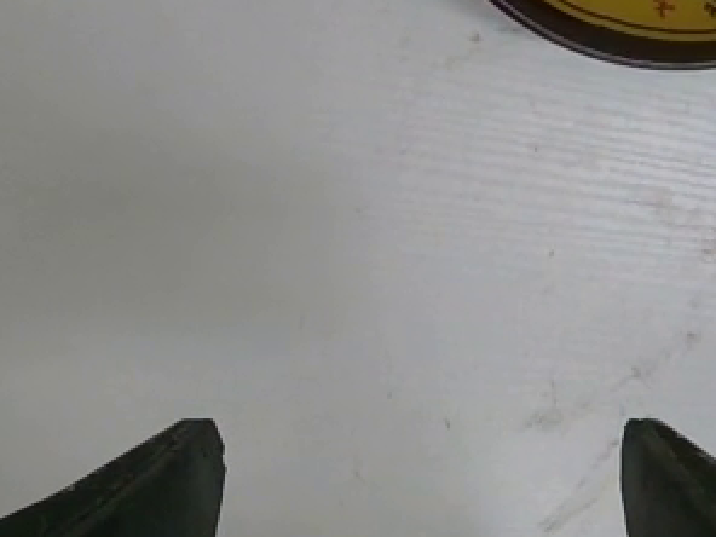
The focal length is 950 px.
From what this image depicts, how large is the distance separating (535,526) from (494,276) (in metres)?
0.108

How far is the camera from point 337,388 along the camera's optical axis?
29.1 centimetres

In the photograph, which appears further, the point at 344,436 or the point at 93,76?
the point at 344,436

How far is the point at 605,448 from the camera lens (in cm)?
31.0

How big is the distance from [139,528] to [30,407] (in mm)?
192

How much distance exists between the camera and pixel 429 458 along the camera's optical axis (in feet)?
1.011

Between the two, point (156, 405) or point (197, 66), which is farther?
point (156, 405)

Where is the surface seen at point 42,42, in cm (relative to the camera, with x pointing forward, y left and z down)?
(23.2, 7.3, -5.2)

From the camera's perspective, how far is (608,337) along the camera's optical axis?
0.934 ft

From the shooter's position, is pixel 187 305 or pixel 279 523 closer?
pixel 187 305

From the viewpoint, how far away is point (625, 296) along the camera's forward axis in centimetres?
27.7

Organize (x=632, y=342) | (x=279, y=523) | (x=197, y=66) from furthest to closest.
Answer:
(x=279, y=523) → (x=632, y=342) → (x=197, y=66)

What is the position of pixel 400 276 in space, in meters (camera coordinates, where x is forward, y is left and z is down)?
(0.270, -0.012, 0.003)

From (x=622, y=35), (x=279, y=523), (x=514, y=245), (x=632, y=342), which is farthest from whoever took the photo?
(x=279, y=523)

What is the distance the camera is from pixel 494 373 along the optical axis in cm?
29.0

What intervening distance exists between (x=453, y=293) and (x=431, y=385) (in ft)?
0.112

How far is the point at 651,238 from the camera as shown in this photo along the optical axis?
0.267m

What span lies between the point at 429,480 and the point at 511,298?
7.6 centimetres

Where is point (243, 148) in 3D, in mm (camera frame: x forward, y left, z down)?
(248, 29, -30)

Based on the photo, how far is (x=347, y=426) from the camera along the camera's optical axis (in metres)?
0.299

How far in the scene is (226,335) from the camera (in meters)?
0.278

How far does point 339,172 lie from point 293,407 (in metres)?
0.081

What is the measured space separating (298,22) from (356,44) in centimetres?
1.5
